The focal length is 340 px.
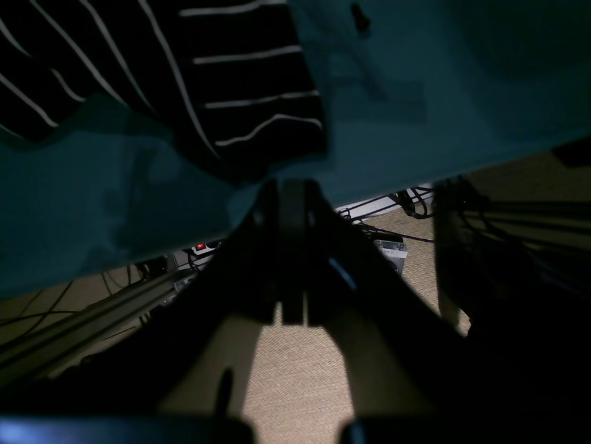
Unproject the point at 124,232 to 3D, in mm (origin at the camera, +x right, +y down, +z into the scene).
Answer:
(-121, 8, 240)

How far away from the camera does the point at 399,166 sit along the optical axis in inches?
8.43

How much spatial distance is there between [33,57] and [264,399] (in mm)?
1115

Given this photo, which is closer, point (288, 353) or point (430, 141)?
point (430, 141)

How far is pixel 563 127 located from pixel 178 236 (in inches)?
10.10

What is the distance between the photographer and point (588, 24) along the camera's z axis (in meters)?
0.200

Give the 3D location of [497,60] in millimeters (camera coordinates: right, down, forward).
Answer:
(125, -100, 207)

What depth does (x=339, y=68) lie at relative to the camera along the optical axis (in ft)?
0.706

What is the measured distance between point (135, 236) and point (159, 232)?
0.059ft

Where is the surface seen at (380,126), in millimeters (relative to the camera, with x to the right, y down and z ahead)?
(54, -61, 214)

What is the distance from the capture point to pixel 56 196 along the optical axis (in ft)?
0.795

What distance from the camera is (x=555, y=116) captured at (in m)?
0.203

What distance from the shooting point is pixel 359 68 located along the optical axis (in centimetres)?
21.4

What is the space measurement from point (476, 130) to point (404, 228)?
0.719 metres

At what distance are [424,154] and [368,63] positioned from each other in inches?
2.66

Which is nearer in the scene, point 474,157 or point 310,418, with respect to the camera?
point 474,157

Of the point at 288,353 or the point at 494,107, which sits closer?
the point at 494,107

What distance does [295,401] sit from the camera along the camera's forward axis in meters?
1.094

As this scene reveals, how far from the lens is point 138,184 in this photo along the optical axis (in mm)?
237

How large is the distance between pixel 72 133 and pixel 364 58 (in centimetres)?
20.6

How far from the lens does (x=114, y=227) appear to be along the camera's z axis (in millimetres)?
240
